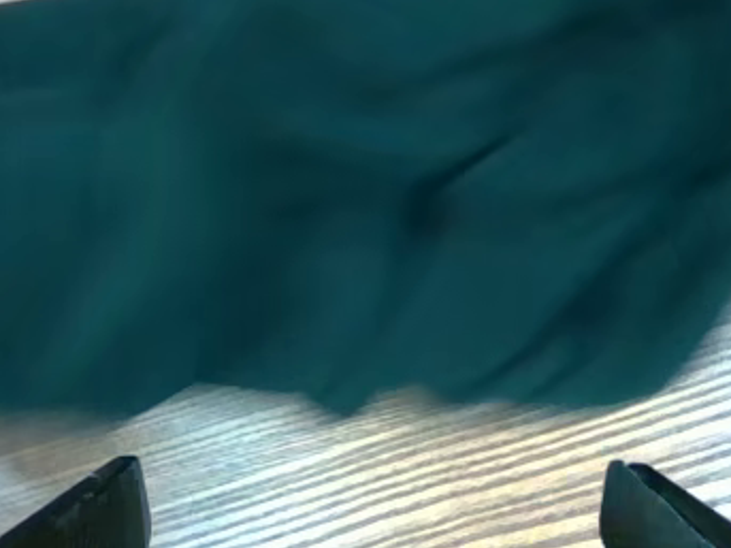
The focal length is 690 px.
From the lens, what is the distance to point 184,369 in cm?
27.4

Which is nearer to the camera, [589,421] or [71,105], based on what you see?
[589,421]

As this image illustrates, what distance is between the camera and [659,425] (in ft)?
0.819

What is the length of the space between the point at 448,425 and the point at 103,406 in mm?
136

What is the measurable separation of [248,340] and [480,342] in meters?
0.089

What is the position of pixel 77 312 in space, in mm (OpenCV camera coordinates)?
(-114, 15, 278)

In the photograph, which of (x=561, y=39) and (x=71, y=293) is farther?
(x=71, y=293)

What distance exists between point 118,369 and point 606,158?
0.206 metres

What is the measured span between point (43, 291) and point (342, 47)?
0.154 meters

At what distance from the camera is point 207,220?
26.9 cm

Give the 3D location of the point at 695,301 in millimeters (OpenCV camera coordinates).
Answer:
(122, 10, 250)

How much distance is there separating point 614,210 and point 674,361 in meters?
0.059

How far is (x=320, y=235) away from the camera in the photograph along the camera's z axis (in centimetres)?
26.9

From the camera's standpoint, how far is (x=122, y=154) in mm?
277

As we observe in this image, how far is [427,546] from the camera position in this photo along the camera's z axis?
25.9 cm

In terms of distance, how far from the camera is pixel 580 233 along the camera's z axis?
256 millimetres

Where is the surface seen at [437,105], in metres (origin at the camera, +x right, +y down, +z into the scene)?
(0.028, -0.066, 0.267)

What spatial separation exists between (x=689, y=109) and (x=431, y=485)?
6.72 inches

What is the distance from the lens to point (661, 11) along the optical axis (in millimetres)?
254

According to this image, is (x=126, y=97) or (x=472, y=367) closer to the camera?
(x=472, y=367)

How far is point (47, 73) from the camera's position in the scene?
0.953 ft
